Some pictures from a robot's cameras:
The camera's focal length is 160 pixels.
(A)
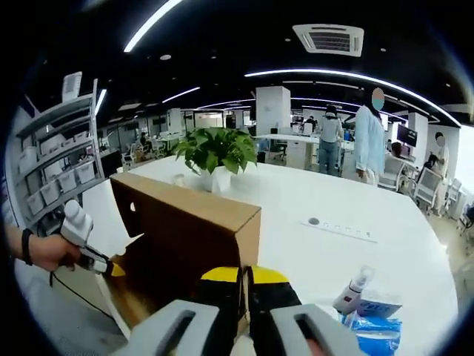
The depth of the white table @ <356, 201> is sixty centimetres.
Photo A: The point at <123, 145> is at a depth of four hundred fifty-five centimetres.
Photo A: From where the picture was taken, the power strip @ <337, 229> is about forty-four centimetres away.
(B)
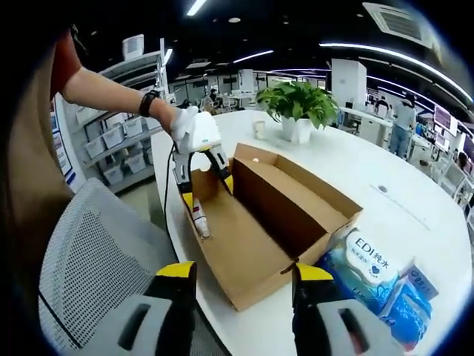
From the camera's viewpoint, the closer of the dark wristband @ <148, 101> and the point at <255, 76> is the dark wristband @ <148, 101>.
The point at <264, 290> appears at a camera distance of sixteen centimetres.
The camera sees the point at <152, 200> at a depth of one hundred sixty-eight centimetres.
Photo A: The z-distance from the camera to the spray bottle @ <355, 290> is seventeen centimetres.
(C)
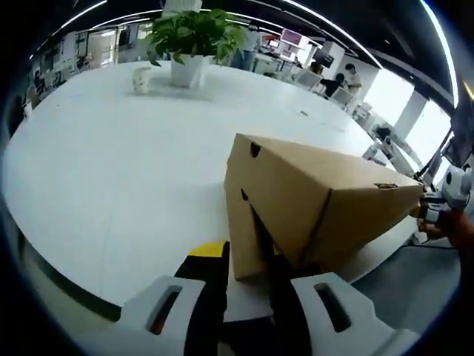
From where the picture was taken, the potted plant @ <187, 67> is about forty-two centimetres away.
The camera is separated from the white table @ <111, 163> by twenty centimetres.
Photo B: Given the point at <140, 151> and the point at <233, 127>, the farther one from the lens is the point at <140, 151>.
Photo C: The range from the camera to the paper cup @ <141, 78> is thirty-five centimetres.
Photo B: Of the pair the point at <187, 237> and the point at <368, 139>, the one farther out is the point at <368, 139>.
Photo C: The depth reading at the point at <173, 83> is forty-seven centimetres.
